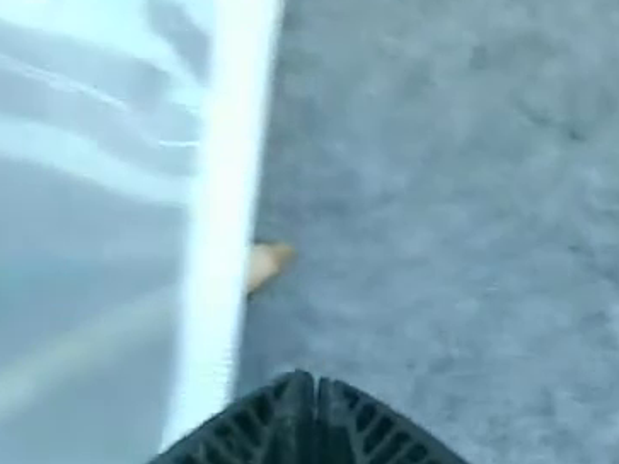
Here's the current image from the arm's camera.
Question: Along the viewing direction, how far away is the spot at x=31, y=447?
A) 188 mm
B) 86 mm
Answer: A

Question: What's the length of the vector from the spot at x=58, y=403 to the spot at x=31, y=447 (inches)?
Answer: 0.5 in.

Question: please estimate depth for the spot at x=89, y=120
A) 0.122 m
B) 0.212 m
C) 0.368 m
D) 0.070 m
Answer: B

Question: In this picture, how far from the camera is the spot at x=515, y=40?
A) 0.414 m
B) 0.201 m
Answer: B

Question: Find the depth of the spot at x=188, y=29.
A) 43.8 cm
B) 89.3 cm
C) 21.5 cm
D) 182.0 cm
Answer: C

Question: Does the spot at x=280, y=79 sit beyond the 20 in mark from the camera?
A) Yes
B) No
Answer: B

